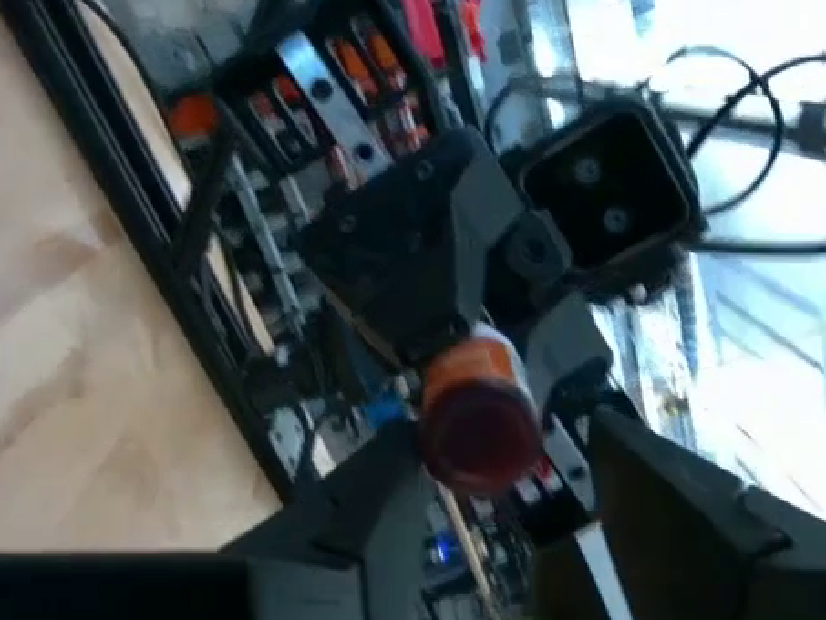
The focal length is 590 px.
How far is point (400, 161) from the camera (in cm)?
15.6
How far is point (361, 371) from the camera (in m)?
0.514
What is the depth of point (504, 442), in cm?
9.3
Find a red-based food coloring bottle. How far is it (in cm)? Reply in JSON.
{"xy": [478, 418], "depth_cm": 9.2}
